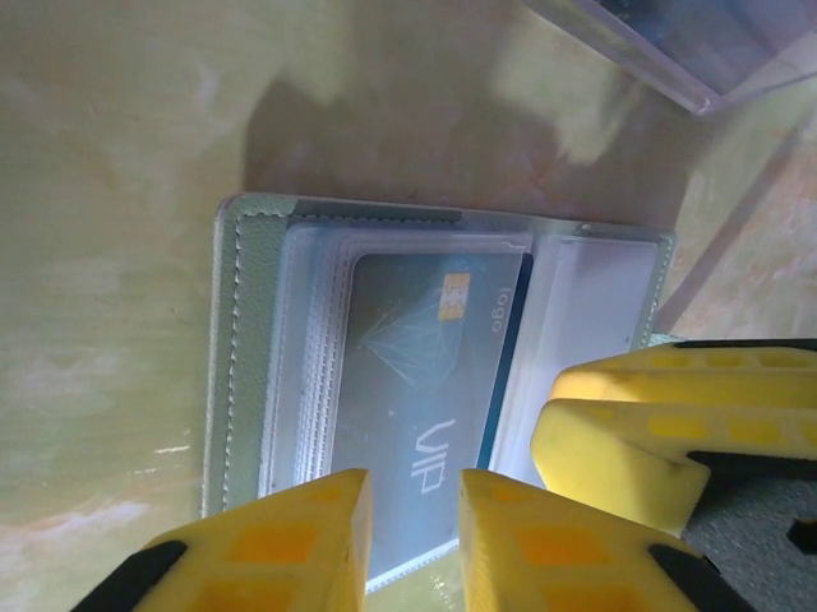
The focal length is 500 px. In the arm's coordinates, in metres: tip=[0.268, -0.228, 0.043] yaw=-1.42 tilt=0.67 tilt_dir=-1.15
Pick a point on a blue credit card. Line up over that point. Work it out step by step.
Blue credit card: pixel (421, 370)
Going straight down, the gripper lands at: (362, 418)
Gap right in the image ≈ 0.015 m
Gap up in the image ≈ 0.008 m
Image right, in the arm's axes = (cos(yaw), sin(yaw)) = (cos(-1.42), sin(-1.42)) = (0.150, -0.989)
Image up, in the arm's axes = (-sin(yaw), cos(yaw)) = (0.989, 0.150)
Move = gap right × image right + gap up × image up = 0.015 × (0.150, -0.989) + 0.008 × (0.989, 0.150) = (0.010, -0.014) m
Target = tip + move = (0.268, -0.228) + (0.010, -0.014) = (0.278, -0.242) m
Length of the move = √(0.010² + (-0.014)²) = 0.017 m
Lined up before the move (within 0.02 m)? 0.017 < 0.02, so yes
